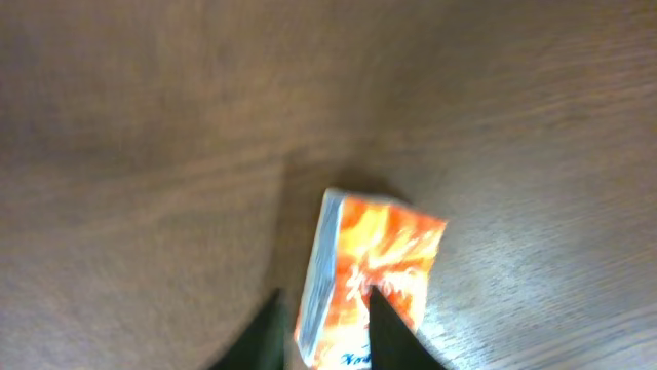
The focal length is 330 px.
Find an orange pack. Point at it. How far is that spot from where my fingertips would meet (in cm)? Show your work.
Where the fingertips would meet: pixel (326, 303), depth ≈ 9.5 cm
Orange pack: pixel (375, 247), depth ≈ 13.5 cm
Forward = object depth − fingertip depth = 13.5 − 9.5 = 4.0 cm
Right of the fingertips ≈ 1.9 cm
Down from the fingertips ≈ -0.9 cm
Total distance = √(forward² + right² + down²) = √(4.0² + 1.9² + (-0.9)²) = 4.5 cm
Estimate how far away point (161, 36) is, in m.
0.13
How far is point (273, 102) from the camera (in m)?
0.15
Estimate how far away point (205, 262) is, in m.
0.15
